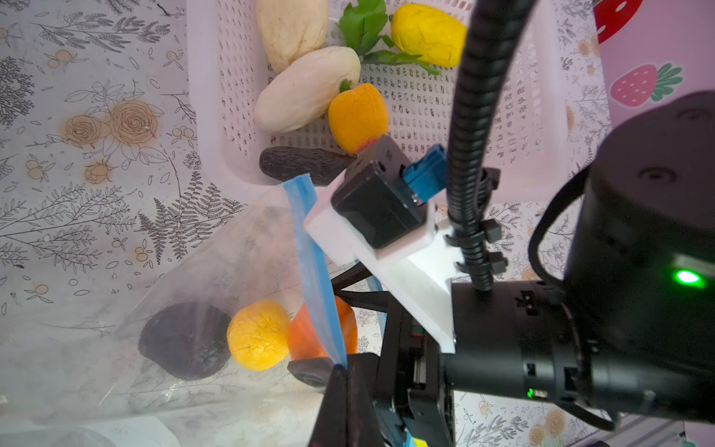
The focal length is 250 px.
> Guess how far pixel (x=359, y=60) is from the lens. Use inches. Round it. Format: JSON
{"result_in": 11}
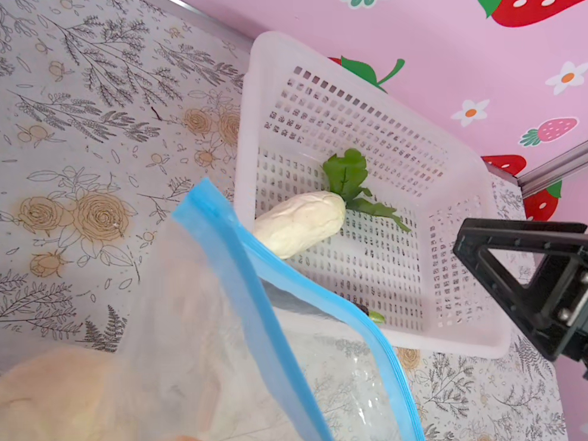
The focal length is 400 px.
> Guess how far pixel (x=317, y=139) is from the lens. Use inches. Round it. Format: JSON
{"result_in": 20}
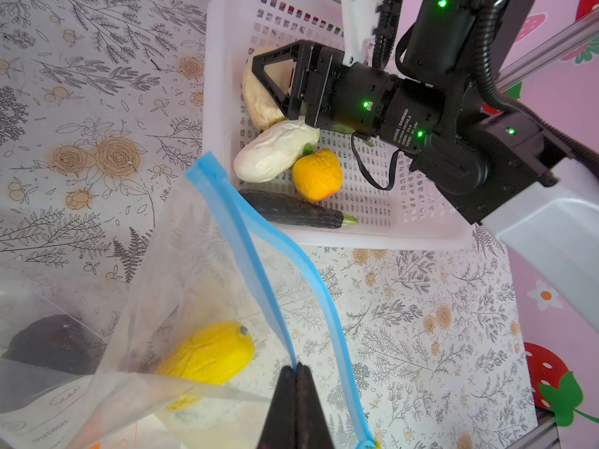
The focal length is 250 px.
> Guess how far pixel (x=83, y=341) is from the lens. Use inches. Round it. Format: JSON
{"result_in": 9}
